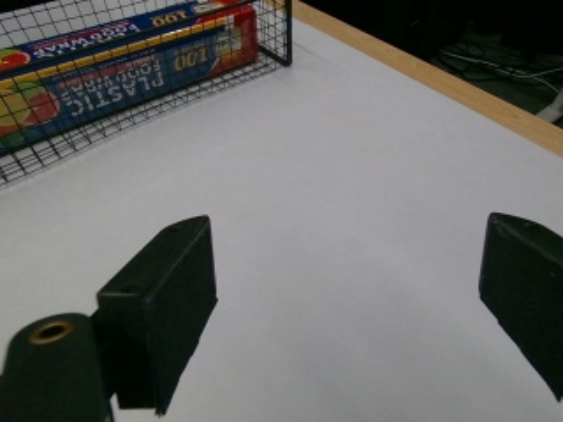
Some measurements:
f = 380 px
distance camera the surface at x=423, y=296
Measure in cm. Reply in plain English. Somewhere near 23.3 centimeters.
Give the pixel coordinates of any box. x=76, y=83
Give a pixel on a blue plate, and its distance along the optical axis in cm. This image doesn't seem to have a blue plate in it.
